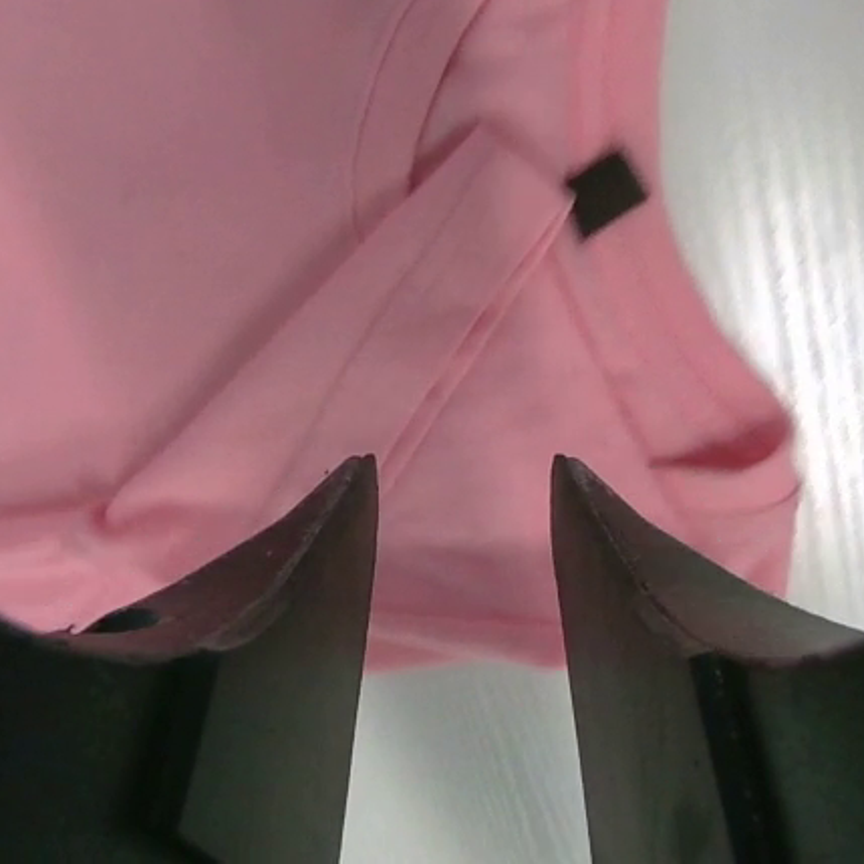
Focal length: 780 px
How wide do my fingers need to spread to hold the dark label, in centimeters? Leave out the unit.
2.0
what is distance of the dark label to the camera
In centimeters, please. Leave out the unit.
21.1
